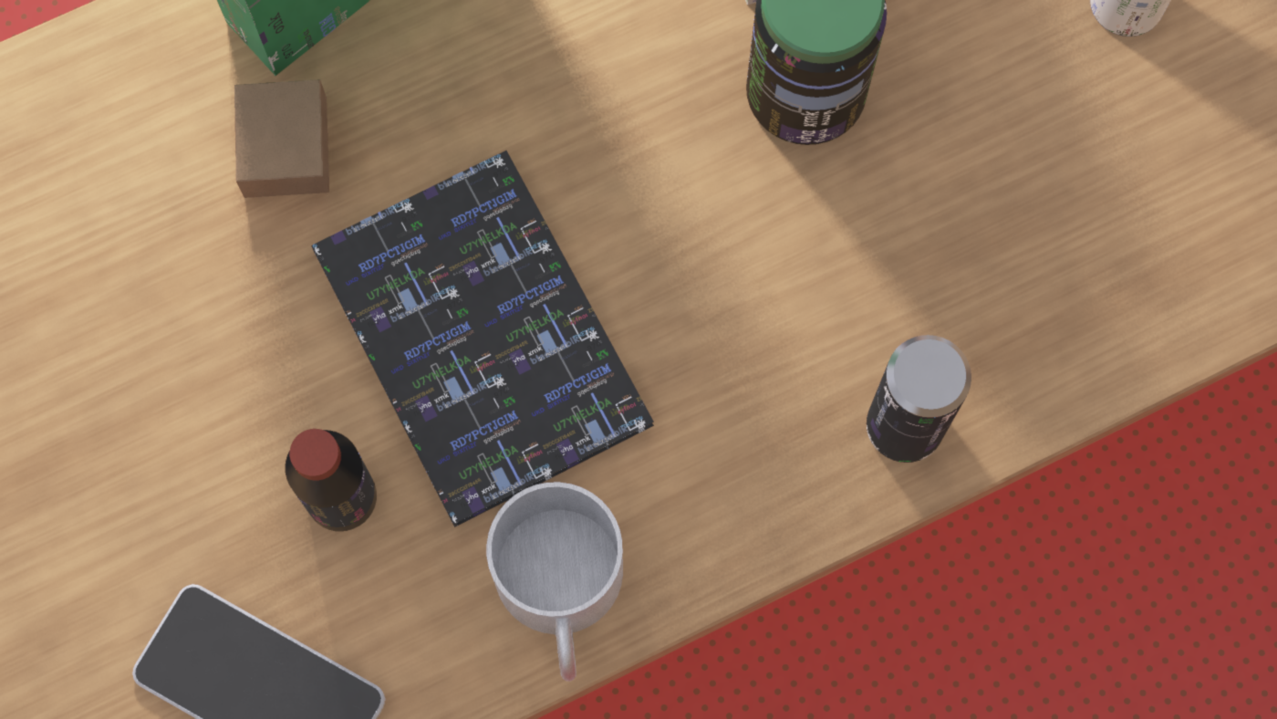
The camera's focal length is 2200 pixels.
### For this image, is the point at (328, 130) less than 1 meter away from the camera?
No

### Could you estimate how far the point at (96, 418) is from the camera?
About 1.50 meters

### Work out how far the point at (583, 576) is from the camera's viewpoint.
About 1.46 meters

### How far back from the lens is the mug near (556, 562)?
About 1.47 meters

### Q: distance between the mug near (556, 562) and the point at (1064, 169)?
About 0.45 meters

### Distance of the phone near (245, 668) from the lens?
About 1.44 meters

